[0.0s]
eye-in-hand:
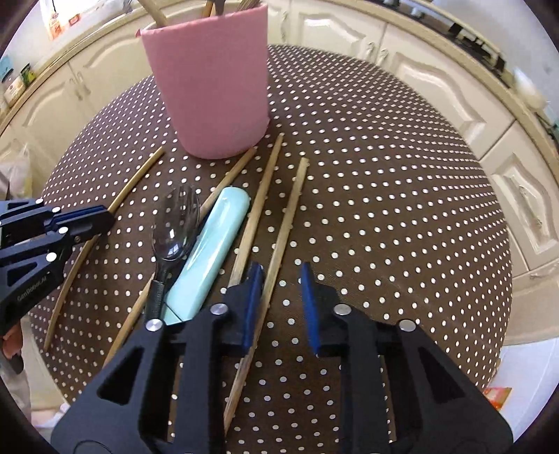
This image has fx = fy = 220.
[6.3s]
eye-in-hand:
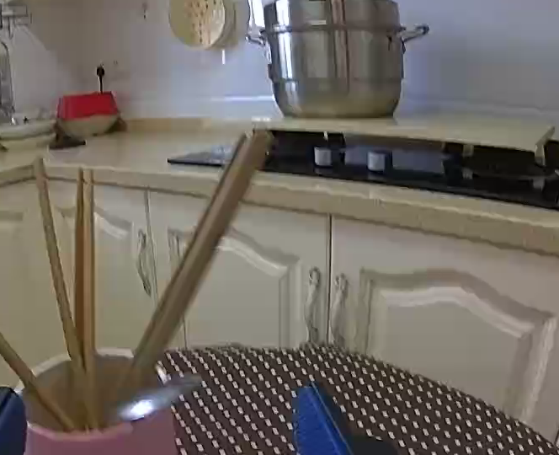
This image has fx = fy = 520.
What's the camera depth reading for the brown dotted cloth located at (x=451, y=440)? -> 14.0 in
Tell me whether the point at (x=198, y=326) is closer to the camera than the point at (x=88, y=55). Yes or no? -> Yes
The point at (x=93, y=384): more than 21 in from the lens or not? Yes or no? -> No
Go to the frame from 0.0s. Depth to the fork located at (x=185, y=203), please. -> 4.8 in
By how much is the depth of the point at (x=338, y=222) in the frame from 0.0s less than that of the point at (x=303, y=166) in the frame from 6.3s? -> 32.0 in
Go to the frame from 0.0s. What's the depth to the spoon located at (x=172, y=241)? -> 4.3 in
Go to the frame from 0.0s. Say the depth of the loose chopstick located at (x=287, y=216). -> 5.2 in
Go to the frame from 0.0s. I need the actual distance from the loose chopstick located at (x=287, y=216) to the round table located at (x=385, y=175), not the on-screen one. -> 3.3 in
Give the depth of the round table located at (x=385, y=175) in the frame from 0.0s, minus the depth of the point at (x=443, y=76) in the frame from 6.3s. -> -40.1 in
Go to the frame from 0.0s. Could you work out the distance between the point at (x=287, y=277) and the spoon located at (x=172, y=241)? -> 2.7 in
